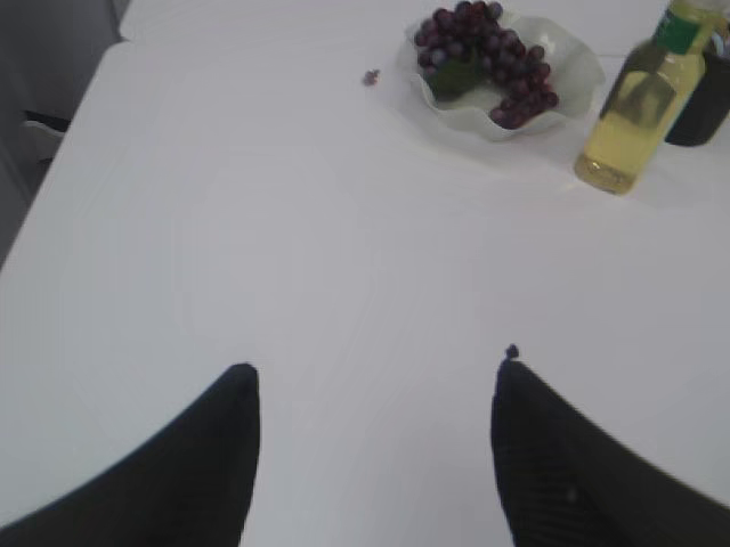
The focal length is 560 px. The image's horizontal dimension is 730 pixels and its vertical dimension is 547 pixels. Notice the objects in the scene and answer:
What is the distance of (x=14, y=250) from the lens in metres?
0.470

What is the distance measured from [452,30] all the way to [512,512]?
553 millimetres

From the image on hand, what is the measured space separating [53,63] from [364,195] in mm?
1113

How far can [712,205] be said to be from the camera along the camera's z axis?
54.5cm

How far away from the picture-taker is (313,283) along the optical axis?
465 mm

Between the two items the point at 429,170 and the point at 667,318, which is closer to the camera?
the point at 667,318

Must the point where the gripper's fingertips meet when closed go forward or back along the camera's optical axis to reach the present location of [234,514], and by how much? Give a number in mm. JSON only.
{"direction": "back", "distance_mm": 18}

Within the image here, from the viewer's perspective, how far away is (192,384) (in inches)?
15.88

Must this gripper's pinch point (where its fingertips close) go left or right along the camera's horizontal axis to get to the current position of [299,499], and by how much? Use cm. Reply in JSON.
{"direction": "left", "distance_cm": 4.5}

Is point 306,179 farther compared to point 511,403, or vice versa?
point 306,179

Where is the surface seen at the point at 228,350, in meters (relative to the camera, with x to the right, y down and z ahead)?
(-0.103, 0.072, 0.422)

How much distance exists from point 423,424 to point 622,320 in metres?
0.190

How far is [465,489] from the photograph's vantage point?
0.368 m

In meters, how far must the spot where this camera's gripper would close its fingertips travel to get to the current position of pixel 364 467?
0.274

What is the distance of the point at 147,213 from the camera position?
50.3 centimetres

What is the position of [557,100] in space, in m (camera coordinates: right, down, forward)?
(0.203, -0.163, 0.598)

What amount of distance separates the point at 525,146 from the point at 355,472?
1.235ft

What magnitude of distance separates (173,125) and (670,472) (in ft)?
1.732

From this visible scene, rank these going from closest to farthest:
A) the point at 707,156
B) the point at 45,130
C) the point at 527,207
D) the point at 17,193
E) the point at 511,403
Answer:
the point at 511,403
the point at 527,207
the point at 707,156
the point at 17,193
the point at 45,130

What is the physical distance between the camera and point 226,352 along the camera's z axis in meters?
0.421

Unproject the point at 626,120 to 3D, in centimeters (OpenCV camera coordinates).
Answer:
(22.9, -11.8, 49.6)

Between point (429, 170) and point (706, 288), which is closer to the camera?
point (706, 288)

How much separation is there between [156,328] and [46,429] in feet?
0.315

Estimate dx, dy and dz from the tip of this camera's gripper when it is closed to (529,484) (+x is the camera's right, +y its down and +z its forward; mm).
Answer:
(25, 4, -24)

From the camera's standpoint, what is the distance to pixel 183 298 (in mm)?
449

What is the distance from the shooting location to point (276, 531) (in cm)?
34.6

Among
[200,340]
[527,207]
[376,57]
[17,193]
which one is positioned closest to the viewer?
[200,340]
